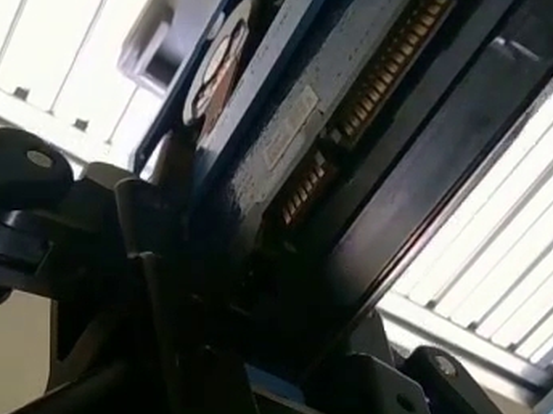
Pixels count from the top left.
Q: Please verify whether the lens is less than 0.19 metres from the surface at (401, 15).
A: Yes
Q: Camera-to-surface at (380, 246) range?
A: 0.107 metres or so.
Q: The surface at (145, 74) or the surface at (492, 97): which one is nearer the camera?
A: Going with the surface at (492, 97).
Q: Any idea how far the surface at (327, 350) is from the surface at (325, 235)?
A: roughly 0.021 metres
